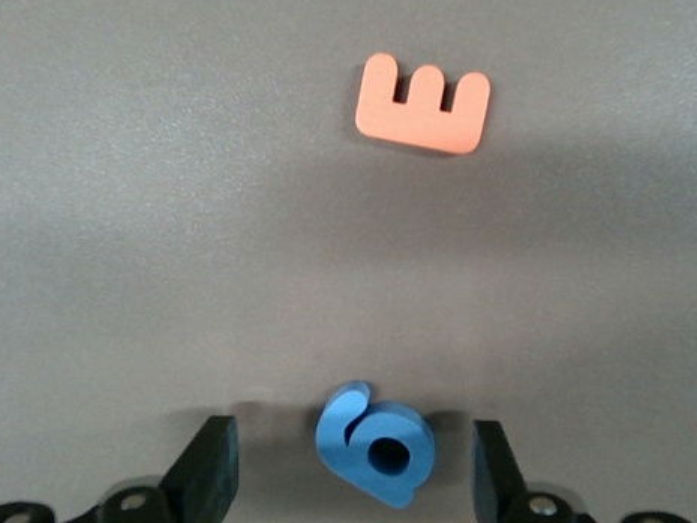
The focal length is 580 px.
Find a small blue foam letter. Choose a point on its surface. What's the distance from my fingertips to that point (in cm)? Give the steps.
Where the fingertips would meet: at (353, 461), depth ~ 16.4 cm
Small blue foam letter: at (376, 445), depth ~ 16.1 cm
Forward = object depth - fingertip depth = 16.1 - 16.4 = -0.3 cm
Right of the fingertips ~ 0.7 cm
Down from the fingertips ~ -0.6 cm
Distance = sqrt(forward**2 + right**2 + down**2) = sqrt((-0.3)**2 + 0.7**2 + (-0.6)**2) = 1.0 cm
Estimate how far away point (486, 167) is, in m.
0.15
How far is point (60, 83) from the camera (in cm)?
15.3
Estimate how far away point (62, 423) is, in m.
0.16
